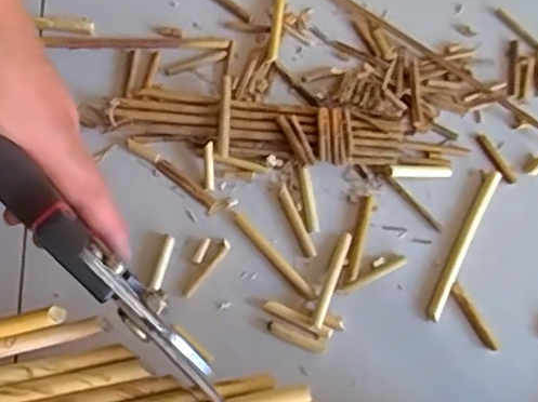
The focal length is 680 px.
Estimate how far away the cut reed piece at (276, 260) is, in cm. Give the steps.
Endpoints: (230, 210), (312, 299)
Real size ~ 10.0 cm
Size in pixels = sqrt((312 - 230)**2 + (299 - 210)**2) = 121 px
Distance from the camera = focal length * real size / size in pixels = 680 * 10.0 / 121 = 56.2 cm
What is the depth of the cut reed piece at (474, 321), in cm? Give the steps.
Endpoints: (453, 284), (495, 351)
Real size ~ 6.5 cm
Size in pixels = sqrt((495 - 453)**2 + (351 - 284)**2) = 79 px
Distance from the camera = focal length * real size / size in pixels = 680 * 6.5 / 79 = 55.9 cm
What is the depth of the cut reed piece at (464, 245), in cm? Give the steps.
Endpoints: (495, 170), (428, 319)
Real size ~ 13.7 cm
Size in pixels = sqrt((495 - 428)**2 + (319 - 170)**2) = 163 px
Distance from the camera = focal length * real size / size in pixels = 680 * 13.7 / 163 = 57.2 cm
